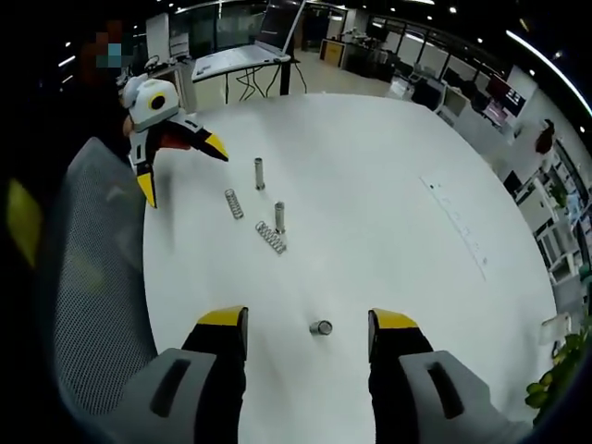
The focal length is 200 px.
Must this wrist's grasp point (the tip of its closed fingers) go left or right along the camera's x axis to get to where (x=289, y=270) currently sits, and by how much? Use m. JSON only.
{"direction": "left", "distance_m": 0.022}

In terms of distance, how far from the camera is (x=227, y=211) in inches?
11.31

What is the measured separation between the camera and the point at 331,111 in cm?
50.6

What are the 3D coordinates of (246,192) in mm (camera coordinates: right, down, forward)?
(-94, -55, 310)

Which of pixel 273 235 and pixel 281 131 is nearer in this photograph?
pixel 273 235

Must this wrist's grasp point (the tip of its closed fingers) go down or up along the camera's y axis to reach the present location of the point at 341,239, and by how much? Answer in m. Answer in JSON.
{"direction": "up", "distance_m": 0.043}

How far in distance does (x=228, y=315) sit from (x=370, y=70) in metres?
5.242

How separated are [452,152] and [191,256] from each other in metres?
0.811

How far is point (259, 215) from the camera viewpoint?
0.949 feet

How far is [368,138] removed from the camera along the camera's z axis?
0.447 metres

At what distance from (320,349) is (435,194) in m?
0.393

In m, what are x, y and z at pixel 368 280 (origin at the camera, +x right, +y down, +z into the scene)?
(0.089, 0.075, 0.254)

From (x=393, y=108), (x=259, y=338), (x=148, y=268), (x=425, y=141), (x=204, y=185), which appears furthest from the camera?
(x=393, y=108)

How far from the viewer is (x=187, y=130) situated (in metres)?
0.234

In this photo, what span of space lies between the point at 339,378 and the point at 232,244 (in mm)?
227

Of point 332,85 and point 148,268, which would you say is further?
point 332,85

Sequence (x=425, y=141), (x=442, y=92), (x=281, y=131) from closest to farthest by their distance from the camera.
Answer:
(x=281, y=131) < (x=425, y=141) < (x=442, y=92)

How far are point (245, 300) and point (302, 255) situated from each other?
0.096 m

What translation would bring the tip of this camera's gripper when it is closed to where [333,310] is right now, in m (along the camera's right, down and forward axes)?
(0.033, 0.044, 0.103)

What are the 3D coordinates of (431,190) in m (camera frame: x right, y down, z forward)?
(0.293, -0.083, 0.376)

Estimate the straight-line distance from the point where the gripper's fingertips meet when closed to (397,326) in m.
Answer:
0.063

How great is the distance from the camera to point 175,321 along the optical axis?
0.192 metres

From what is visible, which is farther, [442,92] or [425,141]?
[442,92]

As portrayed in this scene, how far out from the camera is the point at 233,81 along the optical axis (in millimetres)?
2315

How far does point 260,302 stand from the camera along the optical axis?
8.83 inches

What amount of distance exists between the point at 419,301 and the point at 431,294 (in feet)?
0.095

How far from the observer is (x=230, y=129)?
0.408 m
